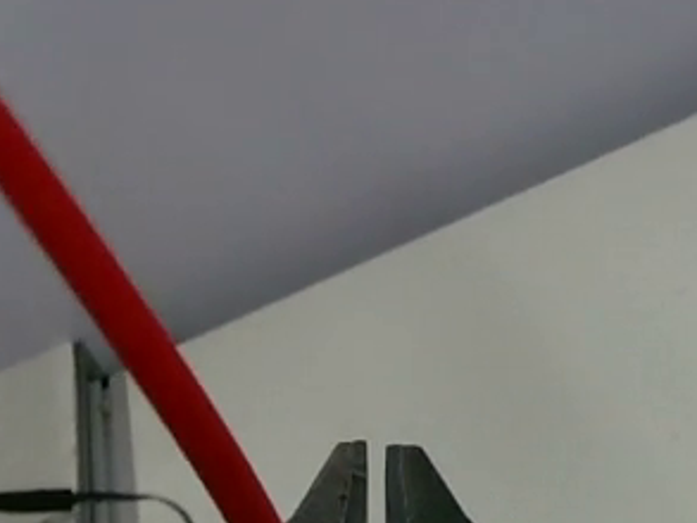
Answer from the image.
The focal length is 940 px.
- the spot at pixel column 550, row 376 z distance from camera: 0.583 m
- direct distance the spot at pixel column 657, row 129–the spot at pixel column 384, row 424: 0.379 m
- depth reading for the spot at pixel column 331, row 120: 0.726 m
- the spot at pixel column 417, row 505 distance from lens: 0.116 m
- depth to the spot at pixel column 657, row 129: 0.796 m
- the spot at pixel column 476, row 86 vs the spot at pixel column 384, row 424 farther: The spot at pixel column 476, row 86
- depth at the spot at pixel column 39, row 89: 0.665 m
